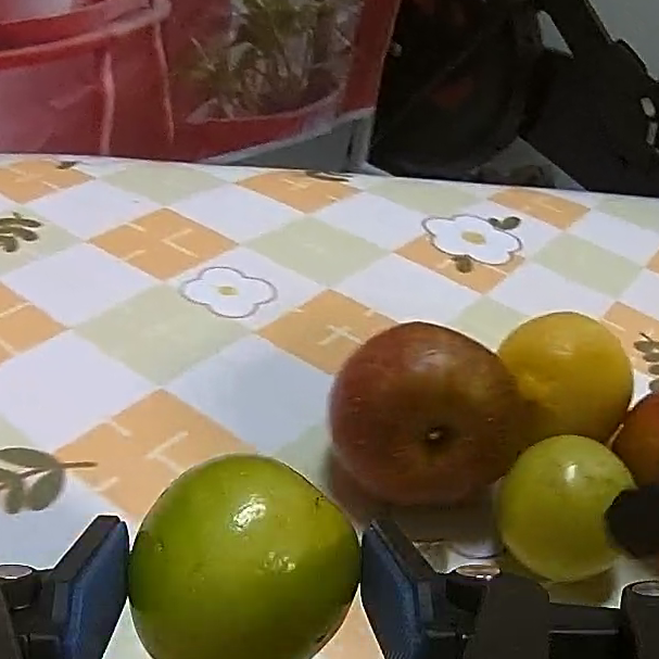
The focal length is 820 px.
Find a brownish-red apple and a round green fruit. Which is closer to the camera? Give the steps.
Brownish-red apple: pixel (420, 415), depth ≈ 25.0 cm
Round green fruit: pixel (243, 572), depth ≈ 13.7 cm
Compare the depths: 13.7 < 25.0
Answer: round green fruit
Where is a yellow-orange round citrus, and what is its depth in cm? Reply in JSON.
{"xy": [567, 377], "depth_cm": 27.3}
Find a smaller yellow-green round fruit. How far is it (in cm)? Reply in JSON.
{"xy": [567, 518], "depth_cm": 23.5}
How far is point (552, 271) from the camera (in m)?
0.42
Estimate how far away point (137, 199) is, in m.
0.45
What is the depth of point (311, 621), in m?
0.14
